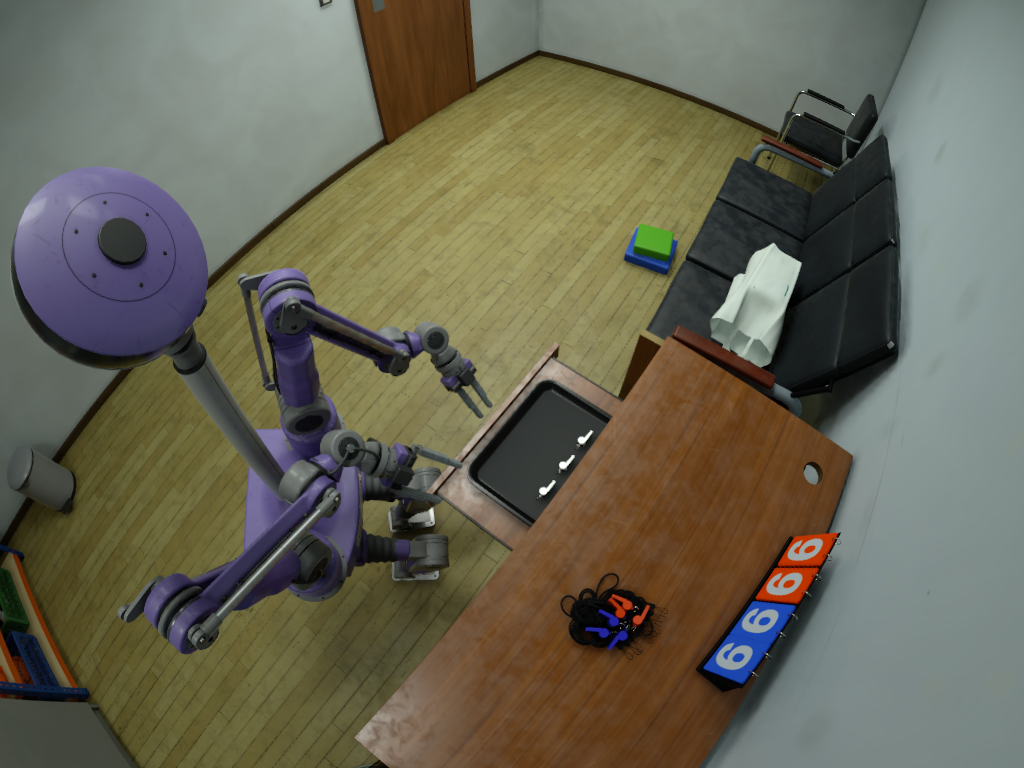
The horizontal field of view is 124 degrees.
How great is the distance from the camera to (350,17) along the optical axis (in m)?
2.101

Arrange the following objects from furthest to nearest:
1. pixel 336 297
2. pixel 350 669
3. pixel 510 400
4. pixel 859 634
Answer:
pixel 336 297 → pixel 350 669 → pixel 510 400 → pixel 859 634

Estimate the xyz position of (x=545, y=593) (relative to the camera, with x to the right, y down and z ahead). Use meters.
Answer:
(0.068, 0.425, 0.897)

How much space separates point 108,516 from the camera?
5.564 ft

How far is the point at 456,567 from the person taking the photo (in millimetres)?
1638

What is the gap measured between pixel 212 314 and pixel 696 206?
2891mm

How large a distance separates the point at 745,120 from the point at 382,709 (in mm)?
4251

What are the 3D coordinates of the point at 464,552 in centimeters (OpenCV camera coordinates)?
(-17.5, 62.0, 166.6)

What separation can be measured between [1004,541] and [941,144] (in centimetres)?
156.8

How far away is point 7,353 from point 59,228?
2.265 meters

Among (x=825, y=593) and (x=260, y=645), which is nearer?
(x=825, y=593)

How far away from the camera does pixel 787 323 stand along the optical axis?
1580 millimetres

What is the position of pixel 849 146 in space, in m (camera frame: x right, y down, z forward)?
(2.048, -1.441, 2.115)

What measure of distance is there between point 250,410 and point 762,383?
82.47 inches

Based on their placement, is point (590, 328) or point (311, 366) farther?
point (590, 328)

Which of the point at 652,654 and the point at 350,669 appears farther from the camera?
the point at 350,669

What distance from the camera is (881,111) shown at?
2.299 m

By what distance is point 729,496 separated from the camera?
980mm

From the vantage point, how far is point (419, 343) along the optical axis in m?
1.039

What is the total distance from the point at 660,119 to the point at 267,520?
359.3 cm

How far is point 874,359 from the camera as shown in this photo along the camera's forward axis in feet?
3.424

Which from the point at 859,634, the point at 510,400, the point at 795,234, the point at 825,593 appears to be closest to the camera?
the point at 859,634

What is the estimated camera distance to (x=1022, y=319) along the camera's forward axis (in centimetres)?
47.1
